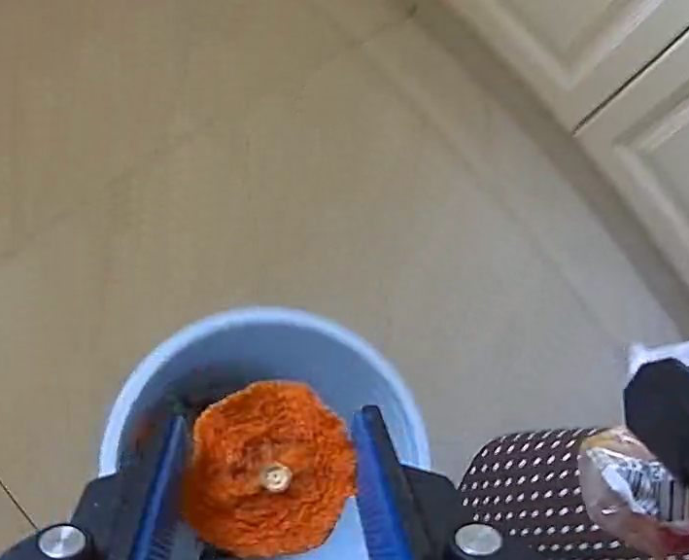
point (228, 270) camera depth: 28.3 inches
sensor-to-point (322, 325) distance: 17.6 inches
relative depth point (576, 192) wrt point (120, 524): 35.9 inches
point (363, 474) camera distance: 4.3 inches
